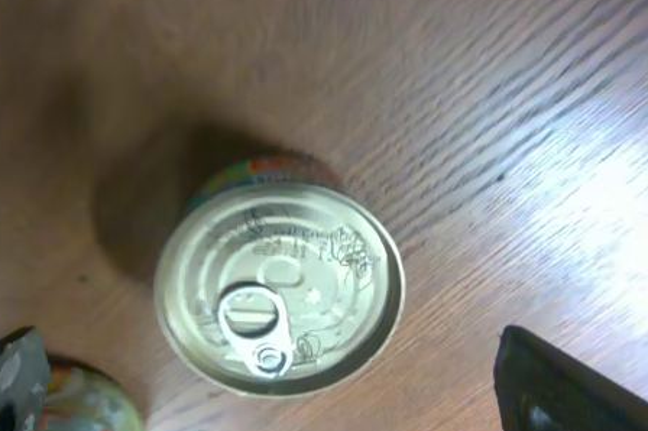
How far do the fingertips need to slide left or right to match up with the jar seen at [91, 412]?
2.7 in to the left

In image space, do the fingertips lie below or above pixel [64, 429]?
Above

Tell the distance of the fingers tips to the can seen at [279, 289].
Around 1.9 in

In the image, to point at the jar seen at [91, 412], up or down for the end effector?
Down

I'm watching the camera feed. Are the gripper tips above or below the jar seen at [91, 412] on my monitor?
Above

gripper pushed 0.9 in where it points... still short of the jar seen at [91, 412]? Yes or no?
Yes

